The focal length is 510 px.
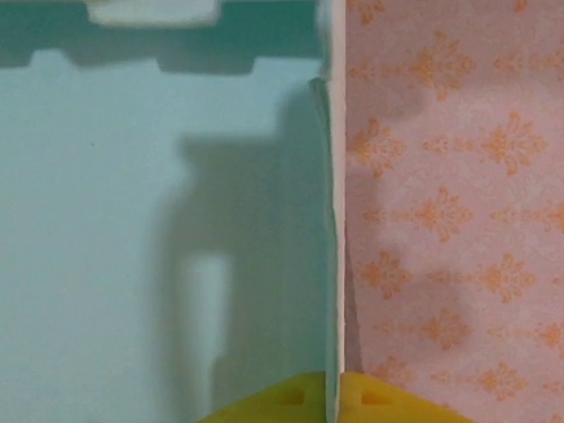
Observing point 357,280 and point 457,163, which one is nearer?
point 457,163

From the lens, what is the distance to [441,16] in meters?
0.401

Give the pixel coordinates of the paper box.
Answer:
[110,224]

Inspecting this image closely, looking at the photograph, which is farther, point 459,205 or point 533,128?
point 459,205

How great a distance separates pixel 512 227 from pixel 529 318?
11.1 centimetres

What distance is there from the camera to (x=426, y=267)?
1.686 feet

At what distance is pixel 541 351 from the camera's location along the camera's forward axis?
1.690 ft

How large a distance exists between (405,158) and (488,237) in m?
0.114

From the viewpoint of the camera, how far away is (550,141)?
0.417 metres

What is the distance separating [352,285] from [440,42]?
0.268 m

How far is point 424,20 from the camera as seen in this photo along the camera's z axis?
0.407 m

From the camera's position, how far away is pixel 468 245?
19.16 inches

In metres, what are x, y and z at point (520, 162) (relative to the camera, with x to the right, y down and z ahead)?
(0.214, -0.044, 0.433)

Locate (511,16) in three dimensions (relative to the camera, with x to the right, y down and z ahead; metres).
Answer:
(0.183, -0.156, 0.384)

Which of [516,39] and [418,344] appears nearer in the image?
[516,39]

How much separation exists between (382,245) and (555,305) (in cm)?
18.6

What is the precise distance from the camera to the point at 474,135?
0.436 meters

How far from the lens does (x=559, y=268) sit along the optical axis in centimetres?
46.7
